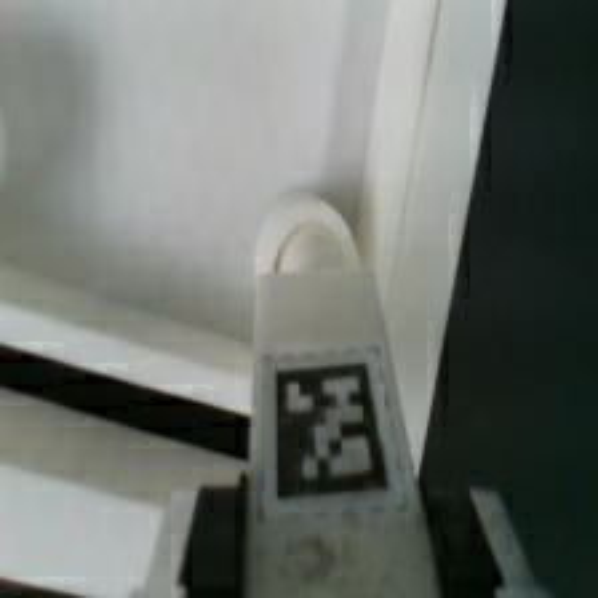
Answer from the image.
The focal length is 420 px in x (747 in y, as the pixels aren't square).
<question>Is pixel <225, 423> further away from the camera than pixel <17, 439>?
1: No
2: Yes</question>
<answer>2</answer>
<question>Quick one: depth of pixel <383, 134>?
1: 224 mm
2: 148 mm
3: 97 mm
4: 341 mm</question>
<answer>2</answer>
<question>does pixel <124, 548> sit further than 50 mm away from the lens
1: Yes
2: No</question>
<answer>1</answer>
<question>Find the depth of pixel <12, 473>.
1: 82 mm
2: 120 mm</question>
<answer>2</answer>
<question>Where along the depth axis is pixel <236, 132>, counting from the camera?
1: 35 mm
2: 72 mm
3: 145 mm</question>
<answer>3</answer>
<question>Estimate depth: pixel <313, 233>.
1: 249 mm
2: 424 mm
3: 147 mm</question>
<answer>3</answer>
